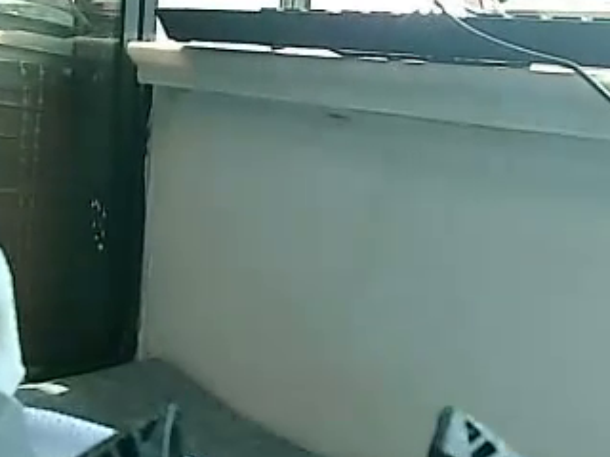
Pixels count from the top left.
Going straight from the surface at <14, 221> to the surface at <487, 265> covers 383 millimeters.
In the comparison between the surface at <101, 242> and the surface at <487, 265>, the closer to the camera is the surface at <487, 265>.
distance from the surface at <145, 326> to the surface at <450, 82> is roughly 392 millimeters
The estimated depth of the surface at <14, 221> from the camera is 678 millimeters.
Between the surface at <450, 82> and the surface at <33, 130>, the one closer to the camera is the surface at <450, 82>.
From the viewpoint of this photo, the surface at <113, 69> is 701 millimeters away.
